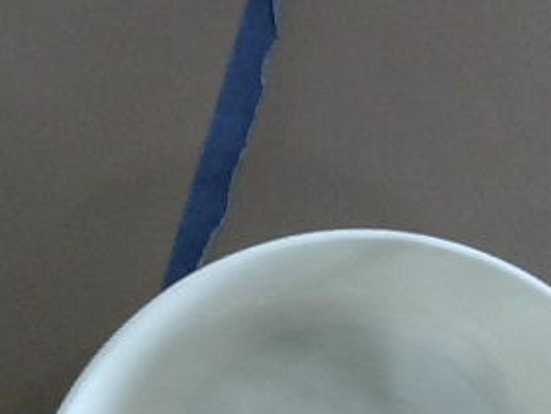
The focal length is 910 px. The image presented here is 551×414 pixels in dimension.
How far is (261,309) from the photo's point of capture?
0.640 feet

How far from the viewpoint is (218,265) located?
0.17 metres

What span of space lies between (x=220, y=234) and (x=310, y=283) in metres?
0.03

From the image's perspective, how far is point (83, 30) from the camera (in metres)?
0.22

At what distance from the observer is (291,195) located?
21.5 cm

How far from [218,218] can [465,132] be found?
63mm

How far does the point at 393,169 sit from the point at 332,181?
0.01m

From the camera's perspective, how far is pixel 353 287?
191 mm

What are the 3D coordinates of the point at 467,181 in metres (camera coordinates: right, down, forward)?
(0.046, -0.006, 0.217)

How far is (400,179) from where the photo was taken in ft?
0.71

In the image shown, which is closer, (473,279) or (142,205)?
(473,279)

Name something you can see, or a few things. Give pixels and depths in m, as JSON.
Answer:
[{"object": "bowl", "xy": [424, 350], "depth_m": 0.206}]

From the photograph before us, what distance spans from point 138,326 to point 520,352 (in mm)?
78

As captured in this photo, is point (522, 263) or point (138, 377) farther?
point (522, 263)

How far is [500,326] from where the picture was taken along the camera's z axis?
0.18 meters

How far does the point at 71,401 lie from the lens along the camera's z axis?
159 mm

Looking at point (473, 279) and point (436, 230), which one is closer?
point (473, 279)

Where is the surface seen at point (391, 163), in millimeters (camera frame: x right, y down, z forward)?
(27, -10, 217)
